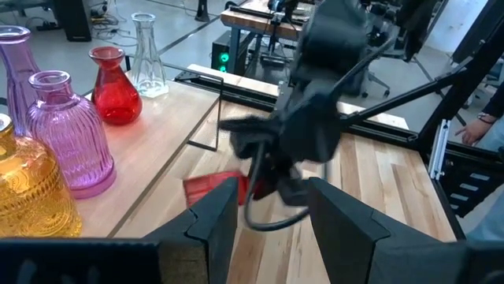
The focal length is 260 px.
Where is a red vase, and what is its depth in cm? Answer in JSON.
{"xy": [116, 99], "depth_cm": 36.4}
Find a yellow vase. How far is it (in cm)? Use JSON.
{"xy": [39, 214], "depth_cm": 19.2}
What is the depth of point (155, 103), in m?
0.441
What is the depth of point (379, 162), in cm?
65.1
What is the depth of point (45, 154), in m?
0.194
